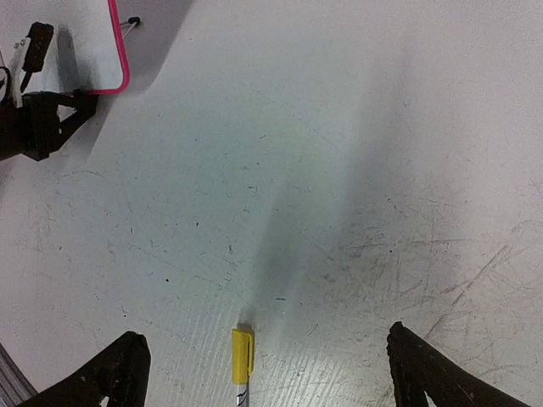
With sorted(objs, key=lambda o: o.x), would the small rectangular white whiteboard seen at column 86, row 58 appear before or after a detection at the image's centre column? before
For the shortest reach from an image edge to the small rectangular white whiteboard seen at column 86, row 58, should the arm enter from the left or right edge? left
